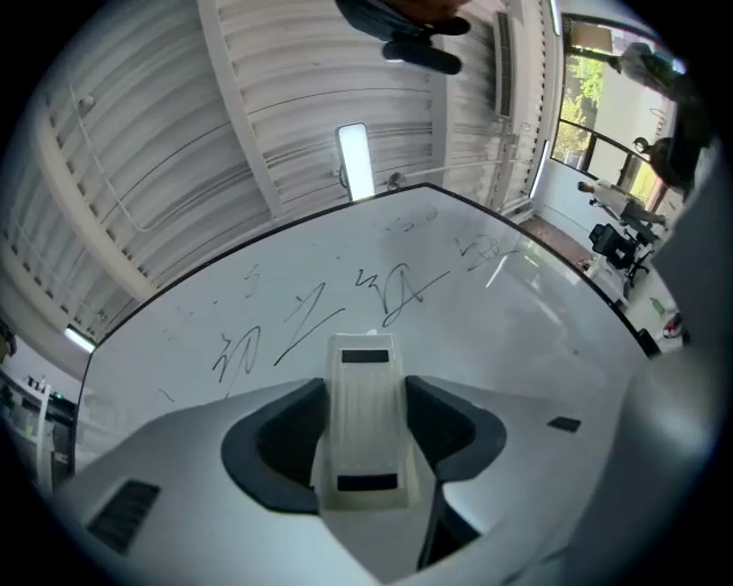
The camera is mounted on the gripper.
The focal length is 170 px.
1. Is pixel (250, 190) out past 20 inches from the camera?
A: Yes
B: No
A
2. What's the distance from my viewpoint to the eraser located at (367, 367)?
A: 9.5 inches
B: 4.5 inches
B
3. Would you say pixel (495, 358) is behind pixel (498, 305), depth-wise, from the camera's view?
A: No
B: Yes
A
4. If you stretched a string from pixel (442, 299) straight to the eraser located at (367, 367), how long would it be?
A: 2.2 inches
B: 4.7 inches
B
5. 10 inches — is pixel (442, 299) closer than that to the camera?
A: No
B: Yes
B
6. Estimate the true distance between pixel (247, 325) and pixel (498, 305).
A: 12.1 inches
B: 1.2 inches
C: 2.6 inches
D: 5.6 inches
A
7. does the camera sit more than 4 inches from pixel (407, 302)
A: No
B: Yes
B
8. Straight-line distance, pixel (495, 358) to pixel (250, 190)?
A: 31.5 inches
B: 65.5 inches
C: 136.3 inches
D: 15.1 inches
B
